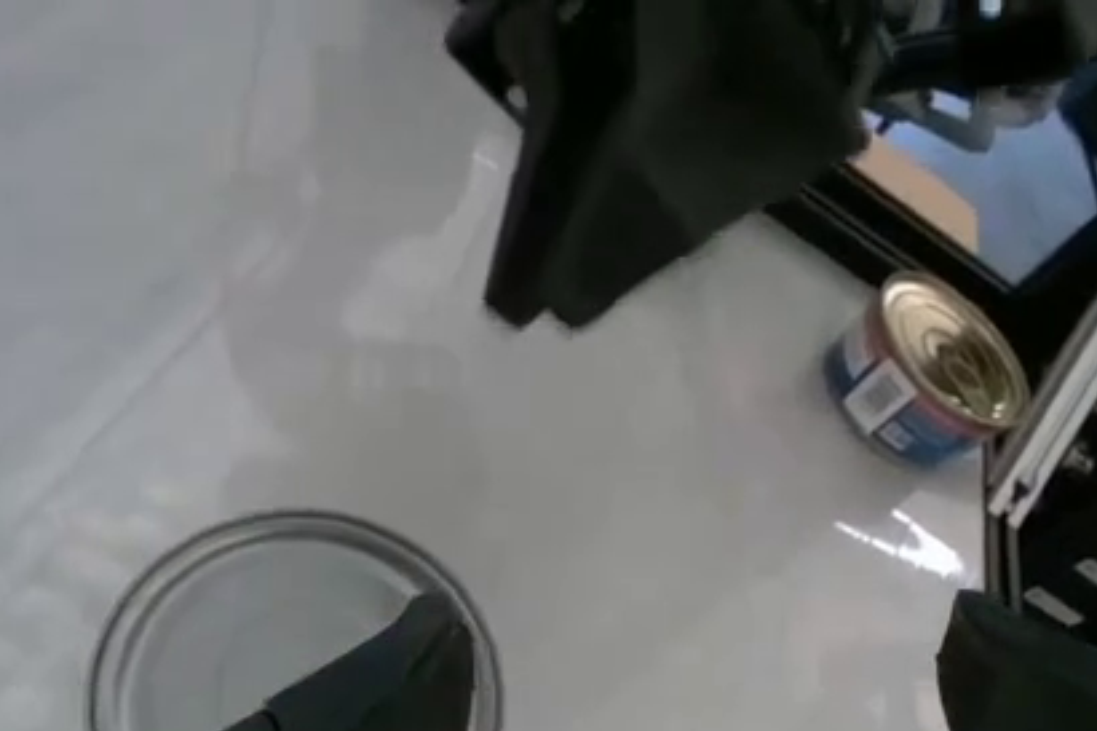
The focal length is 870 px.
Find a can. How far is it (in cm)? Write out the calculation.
Location: (921, 370)
Endpoints: (862, 314), (985, 437)
Span in pixels = sqrt((985 - 862)^2 + (437 - 314)^2) = 174 px
True span ≈ 7.4 cm
Depth = focal length * true span / span in pixels = 870 * 7.4 / 174 = 37.0 cm
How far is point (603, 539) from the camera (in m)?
0.288
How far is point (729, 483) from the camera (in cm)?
33.2
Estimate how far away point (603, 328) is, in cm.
34.4
